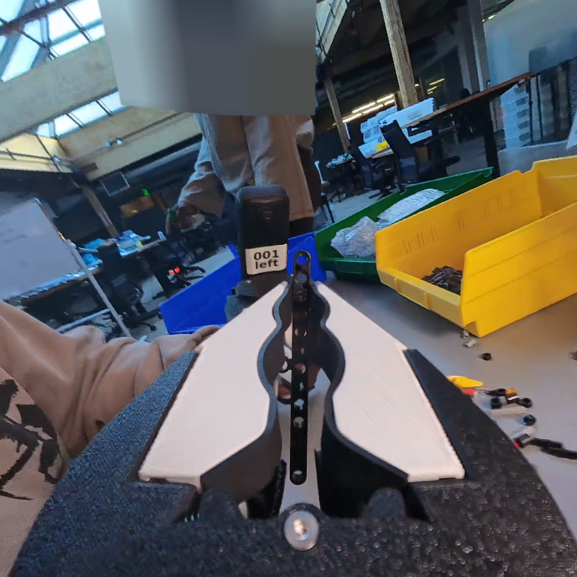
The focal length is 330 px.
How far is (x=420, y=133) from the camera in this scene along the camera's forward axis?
387.5 cm

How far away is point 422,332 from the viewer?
15.17 inches

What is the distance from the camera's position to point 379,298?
1.706 ft

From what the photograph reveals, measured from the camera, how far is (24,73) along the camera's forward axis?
461.6 cm

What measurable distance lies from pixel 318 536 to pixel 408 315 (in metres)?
0.420

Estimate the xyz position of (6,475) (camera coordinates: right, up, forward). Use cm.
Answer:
(-23.3, -15.8, 27.2)

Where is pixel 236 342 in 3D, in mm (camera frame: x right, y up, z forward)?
(-15, -17, 98)

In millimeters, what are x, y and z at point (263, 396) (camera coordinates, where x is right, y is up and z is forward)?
(-6, -27, 78)

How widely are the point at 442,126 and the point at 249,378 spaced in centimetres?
459.0

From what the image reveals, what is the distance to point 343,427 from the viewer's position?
6.9cm

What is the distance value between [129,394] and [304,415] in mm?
329

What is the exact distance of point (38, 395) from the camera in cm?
36.9

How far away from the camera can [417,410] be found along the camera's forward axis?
0.238 ft

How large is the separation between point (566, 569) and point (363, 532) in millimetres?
32

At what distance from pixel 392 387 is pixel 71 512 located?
0.070m

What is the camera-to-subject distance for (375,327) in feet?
0.336

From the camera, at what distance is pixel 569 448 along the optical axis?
194 millimetres
